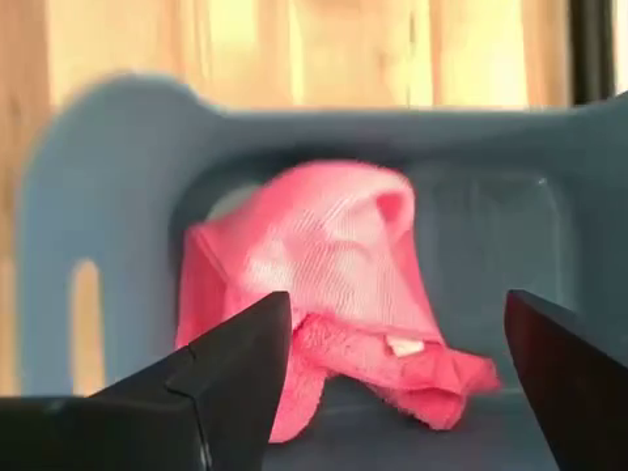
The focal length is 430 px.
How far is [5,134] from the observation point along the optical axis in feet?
0.83

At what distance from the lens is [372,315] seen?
0.21 m

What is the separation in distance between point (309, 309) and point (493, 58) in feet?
0.65

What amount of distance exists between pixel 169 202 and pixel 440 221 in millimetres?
153

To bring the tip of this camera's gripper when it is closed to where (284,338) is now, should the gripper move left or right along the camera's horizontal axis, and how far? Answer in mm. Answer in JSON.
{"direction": "left", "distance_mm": 30}

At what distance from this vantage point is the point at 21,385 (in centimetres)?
13.6

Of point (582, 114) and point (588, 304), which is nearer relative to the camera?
point (582, 114)

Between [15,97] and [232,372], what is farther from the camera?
[15,97]

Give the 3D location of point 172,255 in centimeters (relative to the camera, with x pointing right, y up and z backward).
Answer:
(-7.4, -1.1, -23.6)

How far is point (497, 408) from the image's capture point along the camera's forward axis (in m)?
0.25

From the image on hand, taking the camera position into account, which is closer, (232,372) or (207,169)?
(232,372)

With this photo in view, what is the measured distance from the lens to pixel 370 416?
9.79 inches

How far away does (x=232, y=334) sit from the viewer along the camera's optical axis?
0.269 ft

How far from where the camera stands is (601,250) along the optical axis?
234mm

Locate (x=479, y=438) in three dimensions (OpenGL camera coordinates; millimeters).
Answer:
(92, -113, -226)

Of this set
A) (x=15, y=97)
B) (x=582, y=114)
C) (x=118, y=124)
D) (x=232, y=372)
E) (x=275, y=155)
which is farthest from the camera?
(x=15, y=97)

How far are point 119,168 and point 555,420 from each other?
158 mm

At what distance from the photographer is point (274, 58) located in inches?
10.10

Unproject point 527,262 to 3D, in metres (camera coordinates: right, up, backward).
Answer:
(0.135, -0.017, -0.255)

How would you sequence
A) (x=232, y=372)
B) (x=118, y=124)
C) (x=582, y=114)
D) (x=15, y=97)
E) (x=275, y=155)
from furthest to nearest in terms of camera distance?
(x=15, y=97) > (x=275, y=155) > (x=582, y=114) > (x=118, y=124) > (x=232, y=372)

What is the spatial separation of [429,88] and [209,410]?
0.24 m

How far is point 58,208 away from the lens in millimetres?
144

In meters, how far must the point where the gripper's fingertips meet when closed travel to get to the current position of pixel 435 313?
0.16

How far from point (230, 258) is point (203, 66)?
0.396 feet

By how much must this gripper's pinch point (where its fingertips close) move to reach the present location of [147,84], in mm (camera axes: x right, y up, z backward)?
(-76, 66, -33)

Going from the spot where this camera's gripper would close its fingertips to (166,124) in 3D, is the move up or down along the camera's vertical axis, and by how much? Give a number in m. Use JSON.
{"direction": "up", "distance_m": 0.060}

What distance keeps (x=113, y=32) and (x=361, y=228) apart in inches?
7.22
